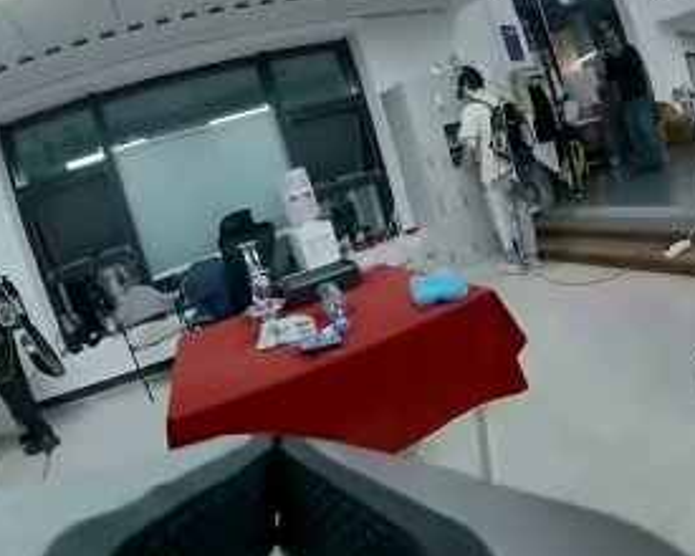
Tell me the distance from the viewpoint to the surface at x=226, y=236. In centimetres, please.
Maybe 283.4 cm.
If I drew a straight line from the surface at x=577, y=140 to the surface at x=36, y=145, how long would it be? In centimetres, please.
Straight line: 629.3 cm.
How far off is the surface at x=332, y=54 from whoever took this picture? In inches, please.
It's about 151.3 in away.
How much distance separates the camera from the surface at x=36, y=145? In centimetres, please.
274.7 cm.
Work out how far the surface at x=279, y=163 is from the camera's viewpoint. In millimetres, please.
That's 3736 mm.
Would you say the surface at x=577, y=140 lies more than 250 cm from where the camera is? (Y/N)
Y
